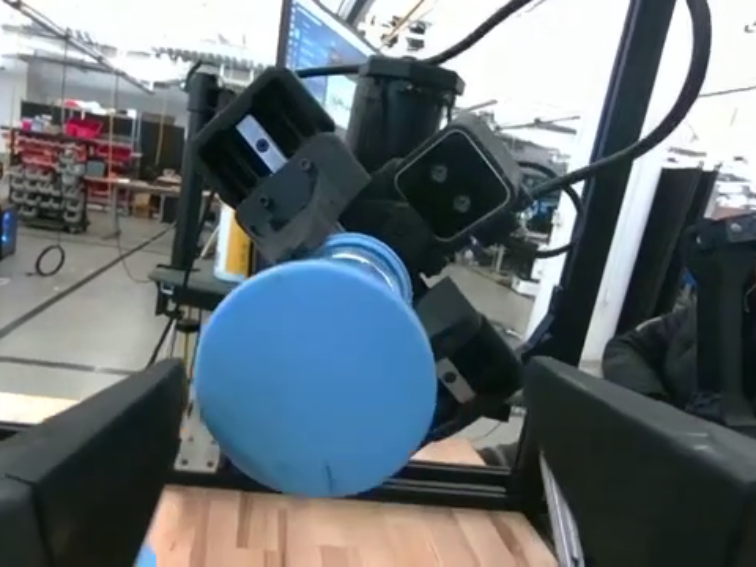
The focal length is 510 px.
The range from the camera to the blue-capped spool is 9.0cm.
Laterally, the blue-capped spool lies away from the gripper tips by 0.9cm left.
